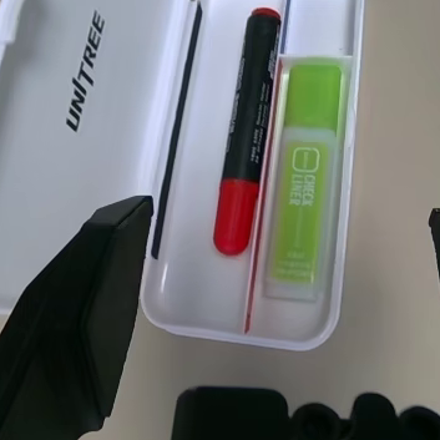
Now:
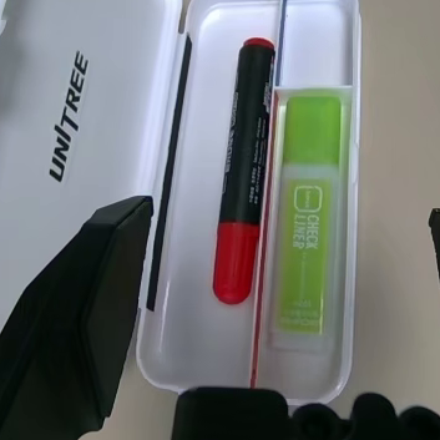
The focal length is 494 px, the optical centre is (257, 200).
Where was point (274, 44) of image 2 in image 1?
[281, 14]
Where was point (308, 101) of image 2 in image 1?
[310, 69]
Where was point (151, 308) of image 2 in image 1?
[155, 256]
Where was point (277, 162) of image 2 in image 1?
[278, 125]
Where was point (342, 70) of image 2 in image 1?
[343, 41]
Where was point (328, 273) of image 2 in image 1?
[321, 229]
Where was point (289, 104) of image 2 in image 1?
[293, 71]
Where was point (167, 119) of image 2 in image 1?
[176, 81]
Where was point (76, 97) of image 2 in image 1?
[93, 54]
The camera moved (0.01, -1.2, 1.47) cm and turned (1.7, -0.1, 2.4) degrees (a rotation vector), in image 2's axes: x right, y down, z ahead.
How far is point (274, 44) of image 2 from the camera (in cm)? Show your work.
Match in image 1: (281, 14)
Lens distortion: small
With the camera's turn undone = (281, 14) rotated by (-1.7, 0.1, -2.4) degrees = (274, 30)
Parallax in y = 30 - 44 = -14 px
Pixels from centre = 30 - 200 = -170 px
Depth = (focal length * move down - pixels from centre * move ahead) / parallax = (494 * (-1.2) - (-170) * 1.47) / (-14) = (-592.8 - (-249.9)) / (-14) = -342.9 / (-14) = 24.5 cm
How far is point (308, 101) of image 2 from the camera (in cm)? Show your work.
Match in image 1: (310, 69)
Lens distortion: small
With the camera's turn undone = (310, 69) rotated by (-1.7, 0.1, -2.4) degrees = (305, 82)
Parallax in y = 82 - 101 = -19 px
Pixels from centre = 82 - 200 = -118 px
Depth = (focal length * move down - pixels from centre * move ahead) / parallax = (494 * (-1.2) - (-118) * 1.47) / (-19) = (-592.8 - (-173.46)) / (-19) = -419.34 / (-19) = 22.1 cm
